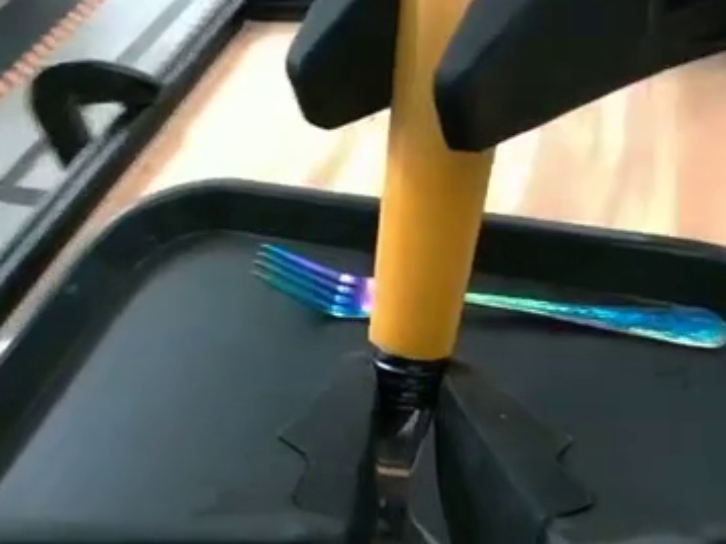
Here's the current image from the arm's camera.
Please report the distance between the lens and the iridescent blue fork at pixel <506, 304>.
a) 30.4cm
b) 20.2cm
a
depth from camera for the point at <490, 94>
a) 8.3cm
b) 17.5cm
a
For this image, determine the depth of the point at <454, 219>.
a) 9.4cm
b) 6.3cm
c) 21.0cm
d) 14.1cm
a
Work out how far the point at <189, 59> is from the iridescent blue fork at pixel <506, 304>.
a) 44.4cm
b) 30.8cm
c) 21.3cm
b
